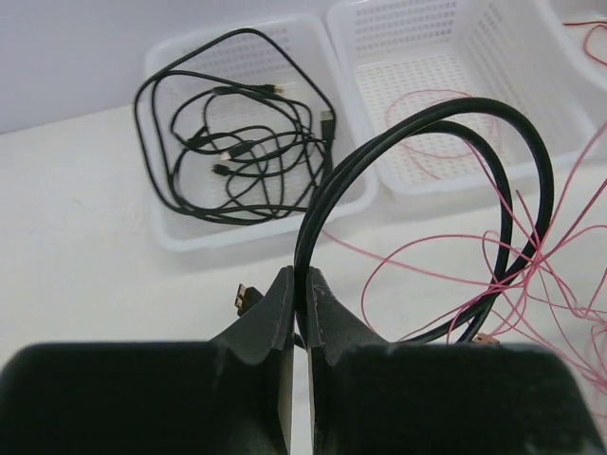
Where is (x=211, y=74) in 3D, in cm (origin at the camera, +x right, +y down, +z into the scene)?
(-14.9, -25.3, 59.0)

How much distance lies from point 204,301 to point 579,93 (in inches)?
20.98

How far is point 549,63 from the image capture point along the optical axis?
473 millimetres

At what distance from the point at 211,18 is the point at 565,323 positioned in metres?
0.63

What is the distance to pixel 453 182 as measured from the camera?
1.392 ft

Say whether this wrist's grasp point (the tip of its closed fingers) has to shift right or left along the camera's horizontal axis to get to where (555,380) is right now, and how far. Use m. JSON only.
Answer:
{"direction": "right", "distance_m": 0.023}

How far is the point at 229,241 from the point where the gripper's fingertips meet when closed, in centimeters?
27.6

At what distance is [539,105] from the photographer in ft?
1.65

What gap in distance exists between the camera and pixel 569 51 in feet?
1.45

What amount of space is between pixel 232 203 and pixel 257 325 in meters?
0.46

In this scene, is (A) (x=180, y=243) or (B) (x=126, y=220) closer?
(A) (x=180, y=243)

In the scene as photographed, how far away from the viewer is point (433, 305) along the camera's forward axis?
46.3 cm

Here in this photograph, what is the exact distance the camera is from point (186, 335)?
0.47 metres

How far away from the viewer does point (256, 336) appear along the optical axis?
0.08 meters

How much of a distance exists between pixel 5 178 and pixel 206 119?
1.119ft

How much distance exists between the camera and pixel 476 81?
0.60 metres

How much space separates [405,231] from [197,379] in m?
0.49

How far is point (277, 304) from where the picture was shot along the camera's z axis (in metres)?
0.10

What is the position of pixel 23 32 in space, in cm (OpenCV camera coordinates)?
(-38.1, -27.1, 49.7)

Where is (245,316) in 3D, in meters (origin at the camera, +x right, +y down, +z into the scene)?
(-0.015, 0.021, 0.095)

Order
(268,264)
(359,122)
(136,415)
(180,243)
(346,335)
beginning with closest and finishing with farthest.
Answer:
1. (136,415)
2. (346,335)
3. (180,243)
4. (359,122)
5. (268,264)

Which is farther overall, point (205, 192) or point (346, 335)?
point (205, 192)

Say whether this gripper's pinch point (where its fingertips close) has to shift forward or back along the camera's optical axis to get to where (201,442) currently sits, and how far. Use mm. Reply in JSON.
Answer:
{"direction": "back", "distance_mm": 118}

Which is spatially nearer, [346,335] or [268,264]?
[346,335]

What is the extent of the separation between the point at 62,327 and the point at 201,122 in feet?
1.17

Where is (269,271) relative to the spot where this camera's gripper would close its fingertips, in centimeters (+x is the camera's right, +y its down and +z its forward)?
(-4.6, 3.4, 34.6)

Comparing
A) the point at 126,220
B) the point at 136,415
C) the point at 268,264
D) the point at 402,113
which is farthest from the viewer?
the point at 402,113
